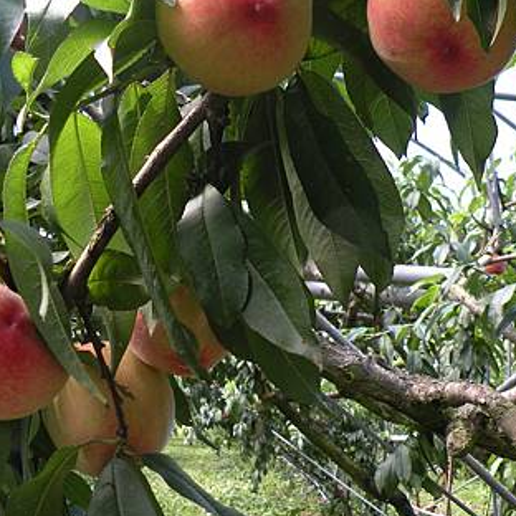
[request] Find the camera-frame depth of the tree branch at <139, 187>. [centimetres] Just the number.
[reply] 61.9
